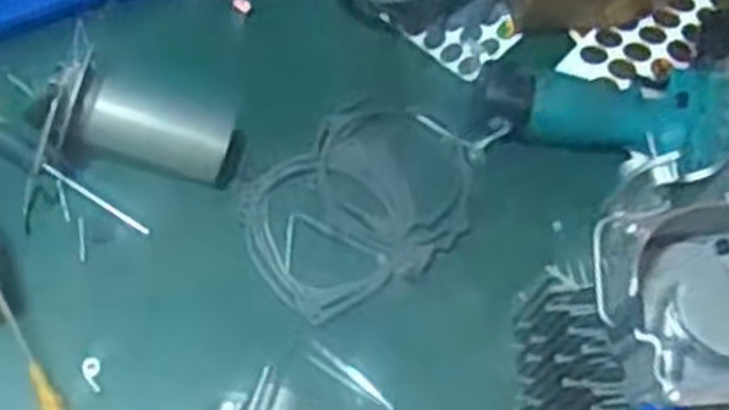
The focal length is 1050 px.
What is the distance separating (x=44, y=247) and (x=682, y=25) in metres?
0.55

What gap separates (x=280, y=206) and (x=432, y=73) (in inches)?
6.89

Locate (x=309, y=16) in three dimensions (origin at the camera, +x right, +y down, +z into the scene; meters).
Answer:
(-0.045, -0.154, 0.854)

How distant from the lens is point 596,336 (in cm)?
59.7

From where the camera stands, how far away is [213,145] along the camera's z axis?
2.437 feet

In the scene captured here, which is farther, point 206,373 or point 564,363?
point 206,373

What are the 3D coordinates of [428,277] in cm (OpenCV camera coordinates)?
(4.4, 5.1, 77.4)

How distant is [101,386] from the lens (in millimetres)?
702

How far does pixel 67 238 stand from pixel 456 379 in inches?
11.50

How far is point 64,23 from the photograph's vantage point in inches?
32.45

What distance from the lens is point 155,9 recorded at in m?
0.84

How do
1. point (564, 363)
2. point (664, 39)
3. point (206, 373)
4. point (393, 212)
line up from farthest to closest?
point (664, 39)
point (393, 212)
point (206, 373)
point (564, 363)

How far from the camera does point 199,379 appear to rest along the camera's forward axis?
0.71 metres

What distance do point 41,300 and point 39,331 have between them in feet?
0.08

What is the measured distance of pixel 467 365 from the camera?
0.76 metres

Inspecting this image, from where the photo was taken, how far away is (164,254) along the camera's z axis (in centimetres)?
75.0

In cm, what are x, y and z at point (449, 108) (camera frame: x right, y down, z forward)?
(6.5, -7.6, 83.8)

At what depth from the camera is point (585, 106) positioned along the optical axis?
845 millimetres

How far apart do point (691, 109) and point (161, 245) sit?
404 millimetres

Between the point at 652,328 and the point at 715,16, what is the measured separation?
417 millimetres

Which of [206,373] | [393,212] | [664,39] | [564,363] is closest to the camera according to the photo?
[564,363]
